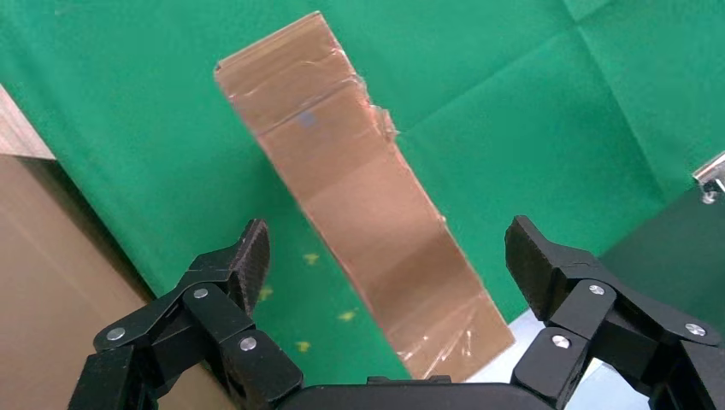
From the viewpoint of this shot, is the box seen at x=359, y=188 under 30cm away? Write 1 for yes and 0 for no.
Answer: 1
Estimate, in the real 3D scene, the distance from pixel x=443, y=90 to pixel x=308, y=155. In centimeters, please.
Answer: They're about 29.3cm apart.
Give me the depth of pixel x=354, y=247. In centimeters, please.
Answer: I'd say 18.6cm.
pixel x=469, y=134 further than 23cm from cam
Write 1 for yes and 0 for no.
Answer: 1
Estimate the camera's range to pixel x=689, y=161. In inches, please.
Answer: About 20.4in.
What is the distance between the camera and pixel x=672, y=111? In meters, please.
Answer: 0.504m or so.
